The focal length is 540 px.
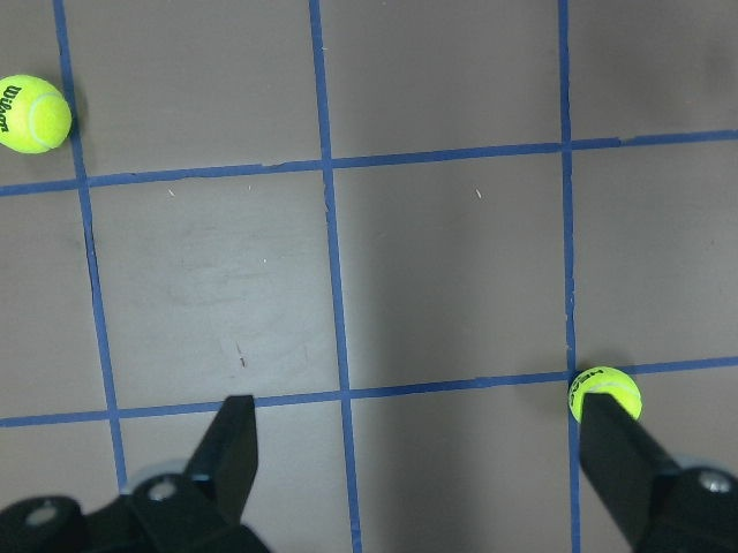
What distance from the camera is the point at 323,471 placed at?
0.567 meters

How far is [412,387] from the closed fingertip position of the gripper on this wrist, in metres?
0.410

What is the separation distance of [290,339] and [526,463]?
0.284 m

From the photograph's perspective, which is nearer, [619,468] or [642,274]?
[619,468]

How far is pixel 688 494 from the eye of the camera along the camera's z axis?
96 millimetres

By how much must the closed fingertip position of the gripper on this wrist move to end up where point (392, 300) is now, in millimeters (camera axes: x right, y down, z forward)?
(3, -13, 390)

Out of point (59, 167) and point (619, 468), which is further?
point (59, 167)

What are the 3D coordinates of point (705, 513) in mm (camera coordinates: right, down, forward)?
(55, 40, 90)

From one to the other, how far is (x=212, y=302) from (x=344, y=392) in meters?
0.162

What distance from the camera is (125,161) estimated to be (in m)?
0.522

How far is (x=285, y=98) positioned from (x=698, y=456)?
22.64 inches

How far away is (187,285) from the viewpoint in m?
0.538

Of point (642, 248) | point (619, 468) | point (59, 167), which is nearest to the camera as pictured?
point (619, 468)

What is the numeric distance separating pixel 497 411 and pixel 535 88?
332 mm

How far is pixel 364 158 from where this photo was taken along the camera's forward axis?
1.743 ft

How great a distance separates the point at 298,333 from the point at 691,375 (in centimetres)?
41.8

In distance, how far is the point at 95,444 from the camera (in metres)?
0.554

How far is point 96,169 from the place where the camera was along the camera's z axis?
20.53 inches

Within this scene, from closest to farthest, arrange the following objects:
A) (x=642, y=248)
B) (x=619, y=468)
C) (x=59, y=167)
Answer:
1. (x=619, y=468)
2. (x=59, y=167)
3. (x=642, y=248)

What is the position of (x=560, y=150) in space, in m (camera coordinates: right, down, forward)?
(0.182, -0.124, 0.538)

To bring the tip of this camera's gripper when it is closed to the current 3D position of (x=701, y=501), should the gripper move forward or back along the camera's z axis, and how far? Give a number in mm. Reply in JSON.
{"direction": "back", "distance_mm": 66}

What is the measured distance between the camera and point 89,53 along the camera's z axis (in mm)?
508

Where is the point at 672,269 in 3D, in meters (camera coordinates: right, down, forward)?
(0.305, -0.006, 0.557)

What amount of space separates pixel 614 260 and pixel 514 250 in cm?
10.4

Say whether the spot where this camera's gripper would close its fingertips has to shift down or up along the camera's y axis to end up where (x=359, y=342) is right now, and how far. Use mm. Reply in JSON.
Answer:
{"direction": "down", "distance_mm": 31}

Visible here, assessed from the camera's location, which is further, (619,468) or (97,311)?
(97,311)

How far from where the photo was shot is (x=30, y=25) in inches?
19.81
